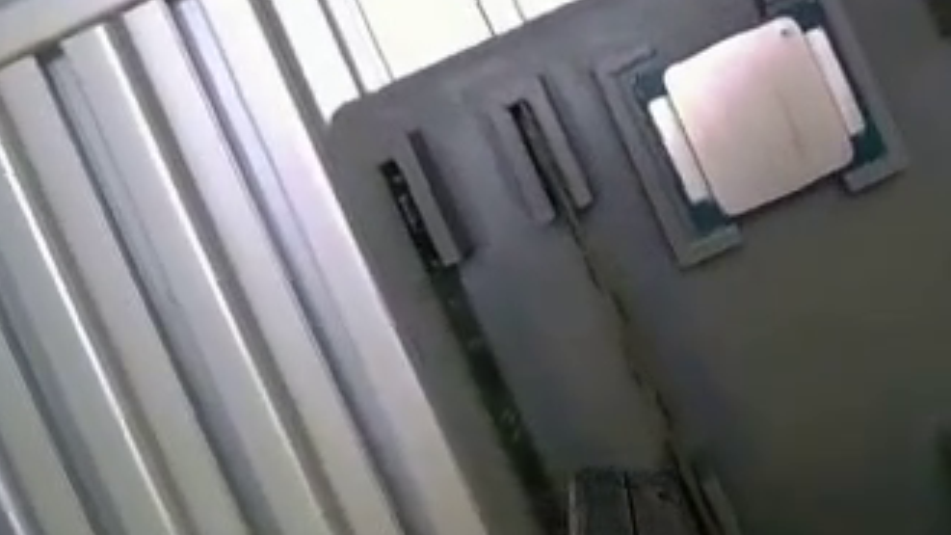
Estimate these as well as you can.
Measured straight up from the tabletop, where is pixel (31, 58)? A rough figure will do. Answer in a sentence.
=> Relative to the tabletop, the height of pixel (31, 58) is 0cm.
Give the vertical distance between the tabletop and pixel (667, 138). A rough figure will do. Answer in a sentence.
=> Pixel (667, 138) is 2cm above the tabletop.
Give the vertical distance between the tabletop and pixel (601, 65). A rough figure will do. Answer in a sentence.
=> Measured up from the tabletop, pixel (601, 65) is at 2cm.
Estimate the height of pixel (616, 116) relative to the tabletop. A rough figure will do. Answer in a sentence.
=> Pixel (616, 116) is 2cm above the tabletop.
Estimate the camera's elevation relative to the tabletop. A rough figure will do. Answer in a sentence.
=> The camera is 31cm above the tabletop.
